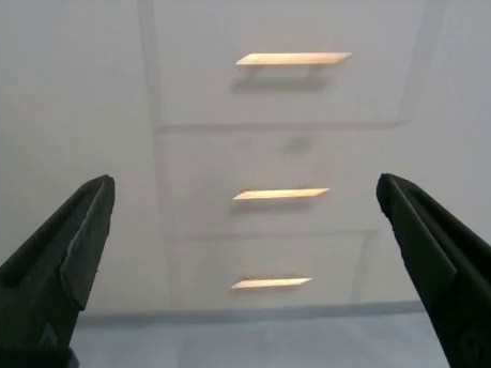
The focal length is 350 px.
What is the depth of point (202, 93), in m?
0.55
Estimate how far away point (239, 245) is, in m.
0.73
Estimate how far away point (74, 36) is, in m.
0.49
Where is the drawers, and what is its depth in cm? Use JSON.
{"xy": [293, 59], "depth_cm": 51.8}
